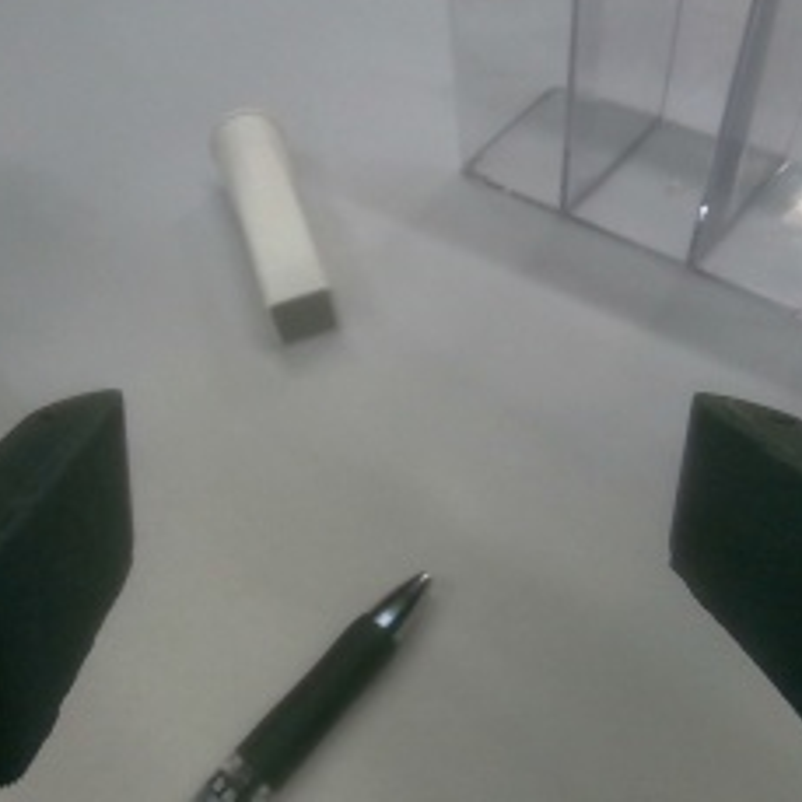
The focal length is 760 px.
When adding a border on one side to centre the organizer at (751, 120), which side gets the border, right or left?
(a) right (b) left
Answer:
a
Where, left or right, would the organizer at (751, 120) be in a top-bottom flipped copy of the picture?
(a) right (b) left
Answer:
a
